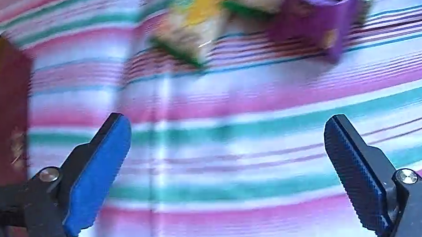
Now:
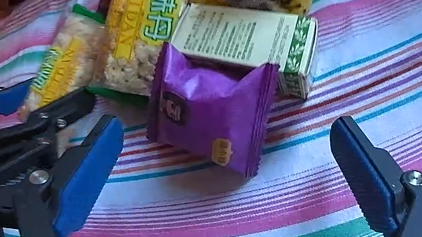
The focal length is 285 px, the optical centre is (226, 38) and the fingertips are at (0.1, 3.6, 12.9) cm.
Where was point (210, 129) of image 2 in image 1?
[323, 25]
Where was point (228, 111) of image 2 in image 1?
[335, 15]
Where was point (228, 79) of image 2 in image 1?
[333, 0]
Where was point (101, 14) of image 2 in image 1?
out of view
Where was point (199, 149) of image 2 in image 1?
[314, 36]
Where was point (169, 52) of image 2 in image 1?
out of view
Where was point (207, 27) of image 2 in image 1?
out of view
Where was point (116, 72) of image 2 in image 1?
out of view
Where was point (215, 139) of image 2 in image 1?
[326, 30]
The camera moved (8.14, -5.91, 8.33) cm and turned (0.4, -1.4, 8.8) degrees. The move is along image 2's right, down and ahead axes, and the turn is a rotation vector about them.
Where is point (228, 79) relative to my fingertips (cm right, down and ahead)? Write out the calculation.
In image 1: (333, 0)
Lens distortion: too large to triangulate
Estimated depth ≈ 12.3 cm
Right of the camera = (x - centre x) × depth / focal length = (228 - 226) × 12.3 / 285 = 0.1 cm
Down from the camera = (y - centre y) × depth / focal length = (79 - 38) × 12.3 / 285 = 1.8 cm
Offset = (right, down, depth) - fingertips = (0.1, 1.8, 12.3) - (0.1, 3.6, 12.9) = (0.0, -1.8, -0.6) cm
If I closed now, would that point be between the fingertips? no
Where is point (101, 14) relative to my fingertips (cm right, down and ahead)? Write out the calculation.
In image 1: out of view, so can't triangulate
Estimated depth ≈ 19.0 cm
Right of the camera ≈ -8.9 cm
Down from the camera ≈ -1.7 cm
Offset = (right, down, depth) - fingertips = (-8.9, -1.7, 19.0) - (0.1, 3.6, 12.9) = (-9.0, -5.3, 6.1) cm
If I closed now, would that point be between the fingertips? no
